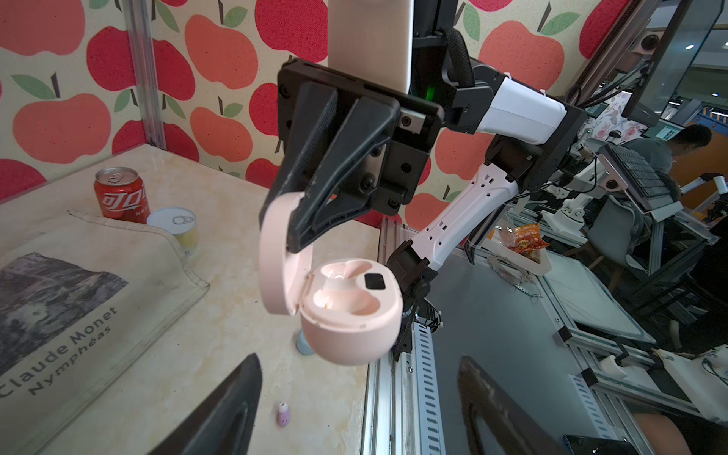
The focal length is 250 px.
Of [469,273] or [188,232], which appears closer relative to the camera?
[188,232]

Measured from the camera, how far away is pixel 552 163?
15.34 inches

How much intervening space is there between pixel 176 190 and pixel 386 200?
2.157ft

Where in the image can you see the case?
(347, 312)

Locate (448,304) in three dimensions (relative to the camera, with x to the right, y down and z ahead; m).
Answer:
(0.217, 0.186, 0.620)

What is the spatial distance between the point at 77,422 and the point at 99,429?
2.4 centimetres

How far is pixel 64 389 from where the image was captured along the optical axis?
285 mm

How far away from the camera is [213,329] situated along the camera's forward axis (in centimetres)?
41.0

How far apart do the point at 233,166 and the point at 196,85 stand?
0.722ft

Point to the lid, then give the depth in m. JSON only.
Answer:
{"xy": [281, 256], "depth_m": 0.084}

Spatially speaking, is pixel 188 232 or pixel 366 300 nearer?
pixel 366 300

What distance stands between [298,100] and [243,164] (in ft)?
2.471

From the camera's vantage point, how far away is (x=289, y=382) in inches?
15.31

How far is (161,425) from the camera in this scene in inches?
12.24

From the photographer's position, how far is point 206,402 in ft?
0.232

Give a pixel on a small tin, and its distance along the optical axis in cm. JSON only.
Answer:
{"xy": [175, 226], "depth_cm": 46.0}

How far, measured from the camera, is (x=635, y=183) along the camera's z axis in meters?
0.498

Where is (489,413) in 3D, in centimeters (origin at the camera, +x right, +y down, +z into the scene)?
(3.7, 5.1, 7.3)

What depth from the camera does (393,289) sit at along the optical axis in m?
0.102
